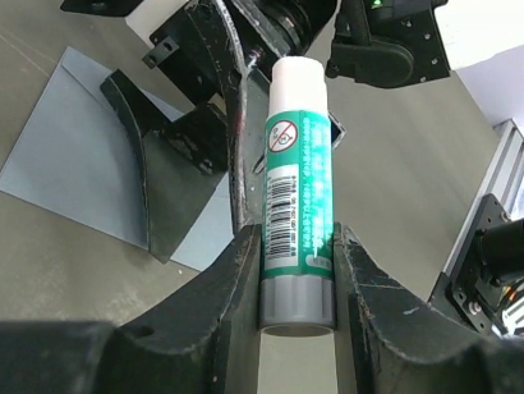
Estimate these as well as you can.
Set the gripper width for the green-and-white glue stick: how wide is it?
2 cm
